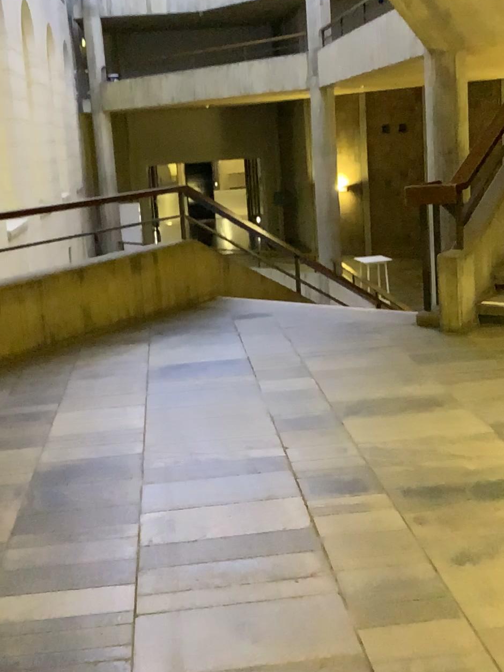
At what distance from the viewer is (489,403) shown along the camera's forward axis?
403cm

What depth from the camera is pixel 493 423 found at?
3.77 m

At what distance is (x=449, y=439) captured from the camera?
364 centimetres

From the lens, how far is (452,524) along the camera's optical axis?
9.60ft

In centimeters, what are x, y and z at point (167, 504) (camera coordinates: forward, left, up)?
(319, 31, -61)

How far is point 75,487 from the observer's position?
11.0ft

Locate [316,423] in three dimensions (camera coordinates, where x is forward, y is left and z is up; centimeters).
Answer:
(390, -29, -39)

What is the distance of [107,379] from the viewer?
474 centimetres

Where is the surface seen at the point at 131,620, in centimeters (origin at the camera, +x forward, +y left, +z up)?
(248, 34, -79)

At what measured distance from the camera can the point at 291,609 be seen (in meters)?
2.49

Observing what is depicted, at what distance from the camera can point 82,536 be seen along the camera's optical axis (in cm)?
297

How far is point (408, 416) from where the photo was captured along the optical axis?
3941 mm
